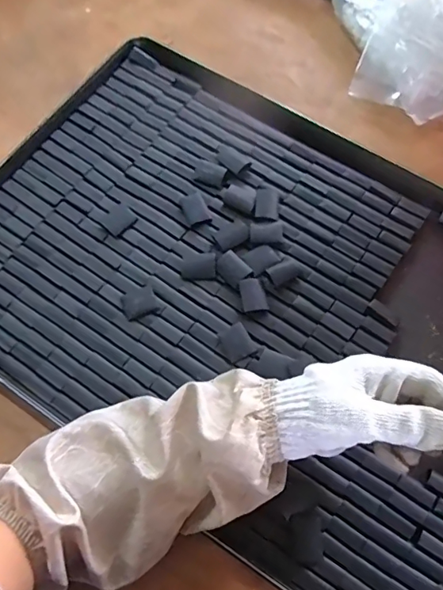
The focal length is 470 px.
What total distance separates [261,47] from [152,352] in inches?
15.75

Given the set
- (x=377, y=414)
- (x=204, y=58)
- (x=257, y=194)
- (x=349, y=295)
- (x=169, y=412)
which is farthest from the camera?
(x=204, y=58)

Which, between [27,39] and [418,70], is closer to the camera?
[418,70]

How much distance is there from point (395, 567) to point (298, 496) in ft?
0.30

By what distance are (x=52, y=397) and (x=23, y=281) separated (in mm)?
123

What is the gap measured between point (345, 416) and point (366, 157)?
1.060 ft

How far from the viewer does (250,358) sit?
16.27 inches

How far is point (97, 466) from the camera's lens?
328mm

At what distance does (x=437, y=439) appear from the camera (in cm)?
27.6

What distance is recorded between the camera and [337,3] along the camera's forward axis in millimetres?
596

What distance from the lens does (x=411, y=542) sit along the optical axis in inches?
13.45

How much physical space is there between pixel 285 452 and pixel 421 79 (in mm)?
436

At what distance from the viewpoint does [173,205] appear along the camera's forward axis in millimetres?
486

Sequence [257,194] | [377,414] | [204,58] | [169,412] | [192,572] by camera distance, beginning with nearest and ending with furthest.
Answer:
[377,414] → [169,412] → [192,572] → [257,194] → [204,58]

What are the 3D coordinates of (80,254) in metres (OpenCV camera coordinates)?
(-0.136, -0.037, 0.471)

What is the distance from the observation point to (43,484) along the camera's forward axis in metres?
0.33

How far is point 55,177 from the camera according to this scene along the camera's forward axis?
517 millimetres

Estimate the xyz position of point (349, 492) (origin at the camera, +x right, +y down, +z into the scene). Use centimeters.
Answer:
(10.4, 16.1, 35.7)

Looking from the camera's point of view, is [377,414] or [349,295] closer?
[377,414]

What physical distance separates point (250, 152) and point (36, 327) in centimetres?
27.7

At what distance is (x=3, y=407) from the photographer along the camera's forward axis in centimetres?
42.9

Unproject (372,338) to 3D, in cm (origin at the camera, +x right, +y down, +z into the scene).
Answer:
(13.7, 4.1, 41.6)

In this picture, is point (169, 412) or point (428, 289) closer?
point (169, 412)
